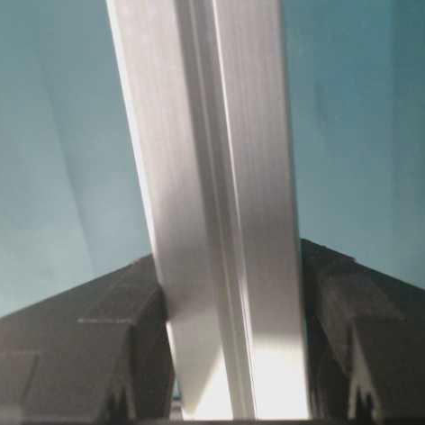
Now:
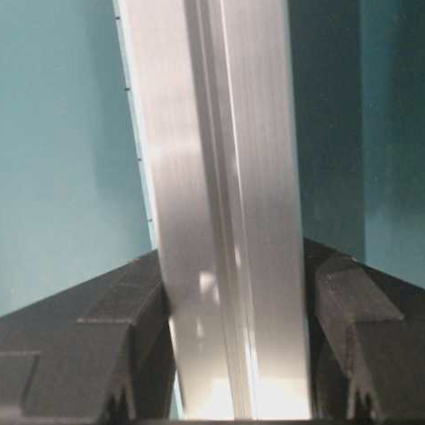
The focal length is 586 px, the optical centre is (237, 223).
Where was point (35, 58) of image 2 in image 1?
out of view
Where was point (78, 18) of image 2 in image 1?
out of view
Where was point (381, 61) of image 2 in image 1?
out of view
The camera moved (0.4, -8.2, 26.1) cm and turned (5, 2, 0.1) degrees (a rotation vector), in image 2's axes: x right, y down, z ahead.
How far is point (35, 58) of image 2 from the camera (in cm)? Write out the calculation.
In image 1: out of view, so can't triangulate
Depth by eye: about 16.0 cm
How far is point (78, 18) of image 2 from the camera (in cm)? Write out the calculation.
In image 1: out of view, so can't triangulate
Depth by eye: about 15.5 cm
